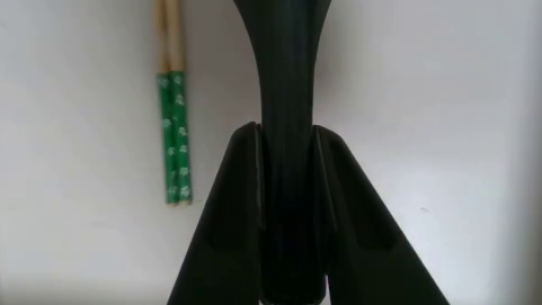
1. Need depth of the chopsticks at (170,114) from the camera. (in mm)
approximately 188 mm
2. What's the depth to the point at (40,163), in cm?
approximately 20.0 cm
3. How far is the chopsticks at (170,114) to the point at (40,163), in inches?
approximately 3.2 in
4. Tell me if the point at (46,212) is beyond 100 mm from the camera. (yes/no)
yes
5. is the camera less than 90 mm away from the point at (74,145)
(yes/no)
no
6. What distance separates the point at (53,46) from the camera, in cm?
approximately 18.0 cm
